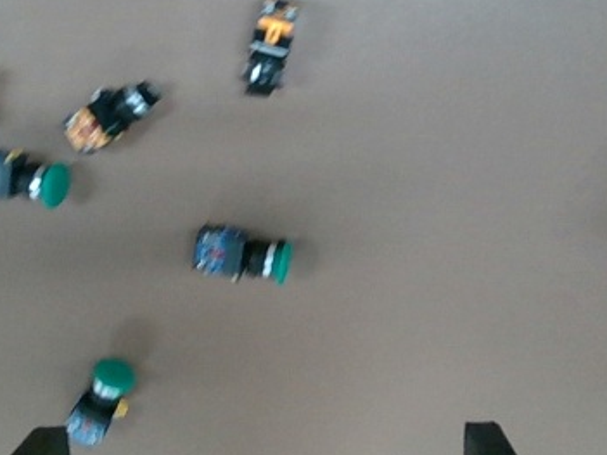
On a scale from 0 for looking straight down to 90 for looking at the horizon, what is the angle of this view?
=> 18°
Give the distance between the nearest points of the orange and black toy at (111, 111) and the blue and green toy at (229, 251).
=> 4 inches
